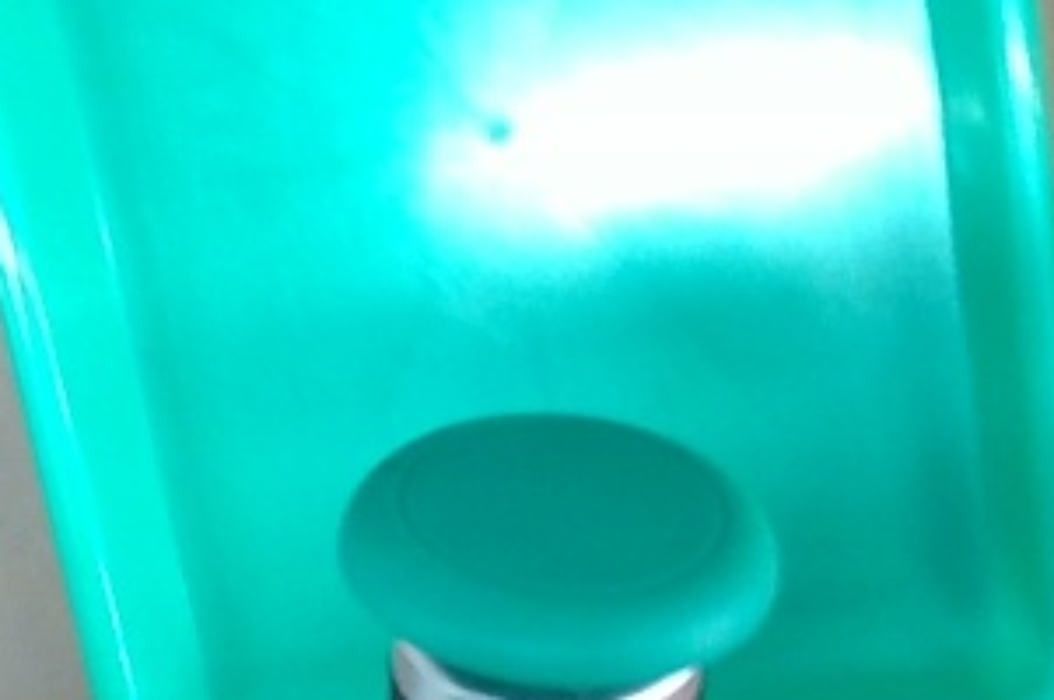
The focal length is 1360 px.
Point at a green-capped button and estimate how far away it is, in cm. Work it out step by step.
Location: (558, 554)
Endpoints: (341, 553), (775, 553)
Apparent size = 775 − 341 = 434 px
Real size ≈ 4.1 cm
Depth = focal length × real size ÷ apparent size = 1360 × 4.1 ÷ 434 = 12.8 cm
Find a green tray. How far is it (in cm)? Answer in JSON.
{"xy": [470, 22], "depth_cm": 32.6}
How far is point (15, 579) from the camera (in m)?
0.37
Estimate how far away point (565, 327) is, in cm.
33.8
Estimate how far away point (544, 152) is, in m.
0.33
